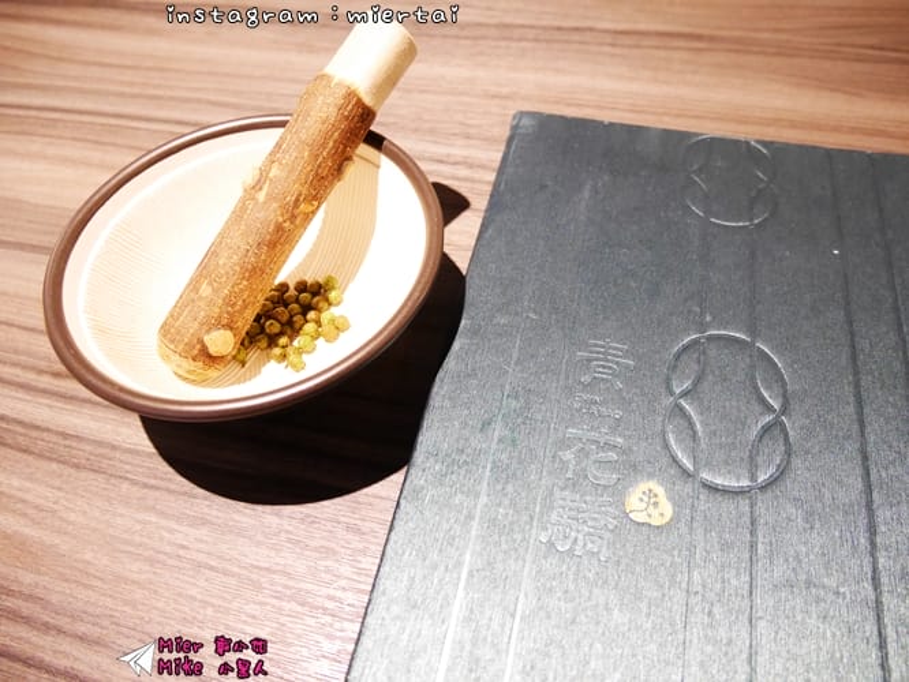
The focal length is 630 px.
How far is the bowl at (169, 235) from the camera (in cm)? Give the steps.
Opposite edges: (45, 270), (437, 268)
Real size ≈ 14.7 cm
Size in the image = √((437 − 45)² + (270 − 268)²) = 392 px
Depth = focal length × real size / size in the image = 630 × 14.7 / 392 = 23.6 cm
